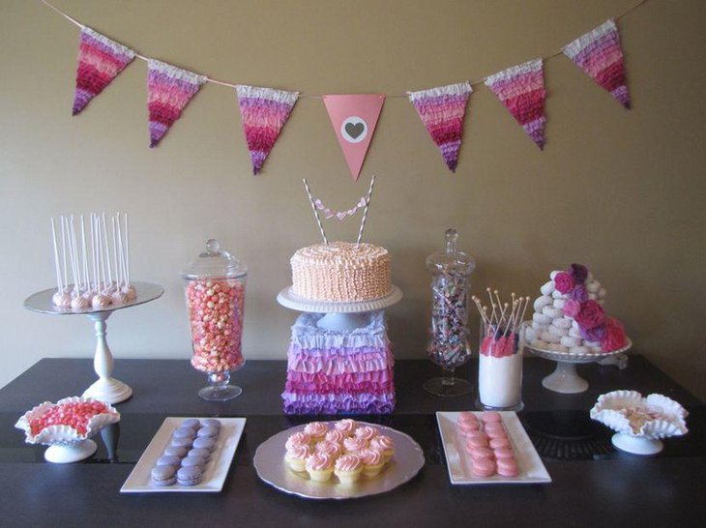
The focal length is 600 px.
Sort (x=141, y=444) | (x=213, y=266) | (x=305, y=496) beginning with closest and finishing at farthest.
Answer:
(x=305, y=496) → (x=141, y=444) → (x=213, y=266)

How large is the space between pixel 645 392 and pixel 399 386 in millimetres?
600

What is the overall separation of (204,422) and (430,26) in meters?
1.15

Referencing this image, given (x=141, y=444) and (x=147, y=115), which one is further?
(x=147, y=115)

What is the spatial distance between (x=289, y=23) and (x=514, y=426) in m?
1.16

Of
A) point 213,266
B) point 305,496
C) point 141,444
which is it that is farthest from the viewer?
point 213,266

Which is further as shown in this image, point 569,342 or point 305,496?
point 569,342

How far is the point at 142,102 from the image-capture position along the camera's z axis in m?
1.63

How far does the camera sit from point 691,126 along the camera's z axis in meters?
1.64

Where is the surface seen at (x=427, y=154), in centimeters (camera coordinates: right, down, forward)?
(21, -30, 164)

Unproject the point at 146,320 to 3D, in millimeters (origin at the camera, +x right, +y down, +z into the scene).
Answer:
(-600, 165, 1732)

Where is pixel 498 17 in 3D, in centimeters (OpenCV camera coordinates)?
(39, -65, 158)

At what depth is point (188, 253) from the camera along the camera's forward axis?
170 centimetres

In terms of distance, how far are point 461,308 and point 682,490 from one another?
1.93ft

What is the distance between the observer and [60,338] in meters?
1.75

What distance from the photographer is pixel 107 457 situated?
3.90 ft

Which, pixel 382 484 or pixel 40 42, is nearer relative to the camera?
pixel 382 484

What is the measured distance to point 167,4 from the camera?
62.5 inches

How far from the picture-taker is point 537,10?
1.58m

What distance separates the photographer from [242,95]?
161cm

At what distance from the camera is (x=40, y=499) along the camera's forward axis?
105cm

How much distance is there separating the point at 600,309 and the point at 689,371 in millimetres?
564

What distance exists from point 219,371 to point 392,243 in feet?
1.94
